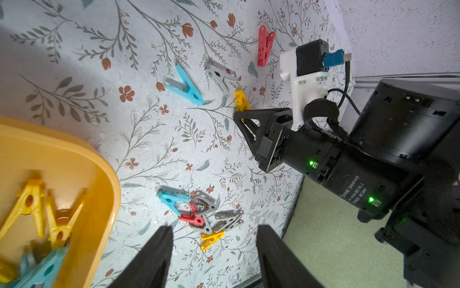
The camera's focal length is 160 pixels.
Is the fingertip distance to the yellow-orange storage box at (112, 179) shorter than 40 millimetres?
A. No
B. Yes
A.
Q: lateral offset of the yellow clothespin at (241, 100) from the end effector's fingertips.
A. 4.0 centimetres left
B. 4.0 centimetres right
B.
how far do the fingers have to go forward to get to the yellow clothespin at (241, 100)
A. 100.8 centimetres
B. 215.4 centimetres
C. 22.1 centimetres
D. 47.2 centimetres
C.
